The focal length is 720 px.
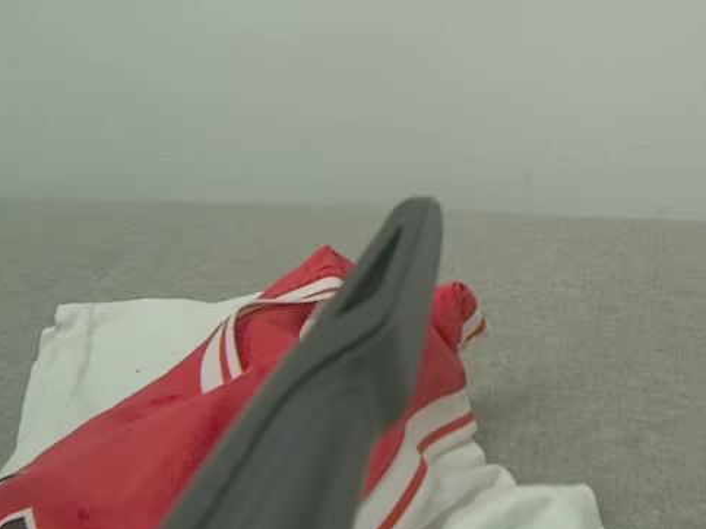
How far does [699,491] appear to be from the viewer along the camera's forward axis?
0.811 ft

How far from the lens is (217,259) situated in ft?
1.576

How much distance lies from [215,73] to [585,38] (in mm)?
358

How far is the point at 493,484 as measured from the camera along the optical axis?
26.7 centimetres

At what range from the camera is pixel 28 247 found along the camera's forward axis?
1.804 ft

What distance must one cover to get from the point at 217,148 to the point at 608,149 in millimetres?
393

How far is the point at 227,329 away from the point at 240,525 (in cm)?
27.5

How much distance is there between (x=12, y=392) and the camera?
39.1cm

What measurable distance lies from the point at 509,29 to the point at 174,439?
47.1 centimetres

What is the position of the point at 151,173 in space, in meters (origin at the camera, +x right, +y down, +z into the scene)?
(-0.201, -0.098, 0.824)

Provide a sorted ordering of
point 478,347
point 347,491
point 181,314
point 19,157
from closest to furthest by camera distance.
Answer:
point 347,491
point 478,347
point 181,314
point 19,157

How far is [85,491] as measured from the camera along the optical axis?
0.237 m

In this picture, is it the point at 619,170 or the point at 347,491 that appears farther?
the point at 619,170

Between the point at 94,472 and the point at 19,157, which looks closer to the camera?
the point at 94,472

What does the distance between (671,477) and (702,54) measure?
0.414 meters

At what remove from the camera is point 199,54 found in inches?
28.74

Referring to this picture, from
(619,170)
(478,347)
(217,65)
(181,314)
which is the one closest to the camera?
(478,347)

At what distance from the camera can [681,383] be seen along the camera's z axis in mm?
293

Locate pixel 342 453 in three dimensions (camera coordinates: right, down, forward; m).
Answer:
(-0.001, 0.019, 0.079)

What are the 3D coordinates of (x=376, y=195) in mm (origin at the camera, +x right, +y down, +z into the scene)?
(22, -69, 727)

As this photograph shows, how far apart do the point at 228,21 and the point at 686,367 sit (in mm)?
549

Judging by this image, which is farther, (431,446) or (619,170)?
(619,170)

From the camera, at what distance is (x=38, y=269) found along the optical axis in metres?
0.508
